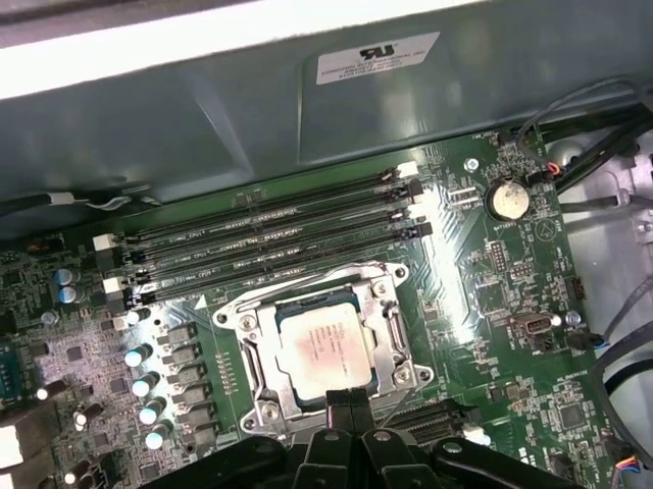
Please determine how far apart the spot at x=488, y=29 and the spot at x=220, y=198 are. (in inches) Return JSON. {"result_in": 5.7}
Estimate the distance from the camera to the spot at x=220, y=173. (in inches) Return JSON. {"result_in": 7.1}
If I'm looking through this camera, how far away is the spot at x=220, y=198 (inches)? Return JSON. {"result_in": 8.2}
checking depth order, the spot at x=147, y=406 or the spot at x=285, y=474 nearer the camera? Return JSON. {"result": "spot at x=285, y=474"}
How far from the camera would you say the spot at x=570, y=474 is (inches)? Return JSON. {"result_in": 8.3}
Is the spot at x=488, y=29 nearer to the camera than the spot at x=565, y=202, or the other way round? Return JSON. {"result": "spot at x=488, y=29"}
